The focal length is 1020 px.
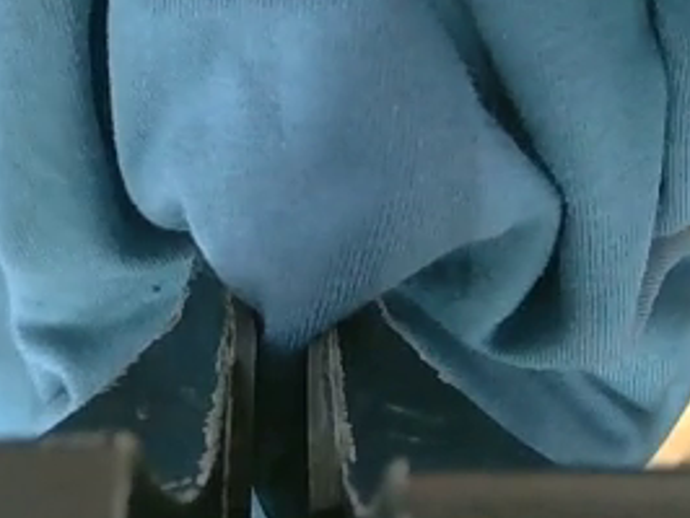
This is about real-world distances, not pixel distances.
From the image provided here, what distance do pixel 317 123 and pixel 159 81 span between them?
0.02m

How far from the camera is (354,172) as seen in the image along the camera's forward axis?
0.11m

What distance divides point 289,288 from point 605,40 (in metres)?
0.05

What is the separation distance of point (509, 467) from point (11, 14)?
0.10 m

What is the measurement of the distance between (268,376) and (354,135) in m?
0.03

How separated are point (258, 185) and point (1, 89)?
0.129 feet

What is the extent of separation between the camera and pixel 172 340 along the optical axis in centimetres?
10.2

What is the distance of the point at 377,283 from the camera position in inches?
4.22

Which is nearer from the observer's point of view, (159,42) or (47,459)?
(47,459)

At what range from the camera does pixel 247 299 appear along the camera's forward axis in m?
0.11

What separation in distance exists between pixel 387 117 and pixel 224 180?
0.02m

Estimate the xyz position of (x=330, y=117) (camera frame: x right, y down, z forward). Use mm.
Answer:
(-2, -15, 106)

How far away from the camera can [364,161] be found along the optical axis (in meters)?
0.11

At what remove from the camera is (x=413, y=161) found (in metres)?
0.11

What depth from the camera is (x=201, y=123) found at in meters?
0.11

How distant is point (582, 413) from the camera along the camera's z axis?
0.14 m

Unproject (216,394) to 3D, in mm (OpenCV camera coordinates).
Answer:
(-11, 11, 88)

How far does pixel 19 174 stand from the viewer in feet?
0.41

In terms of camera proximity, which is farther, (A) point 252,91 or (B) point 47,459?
(A) point 252,91

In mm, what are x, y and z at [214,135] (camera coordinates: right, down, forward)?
(-14, -13, 109)
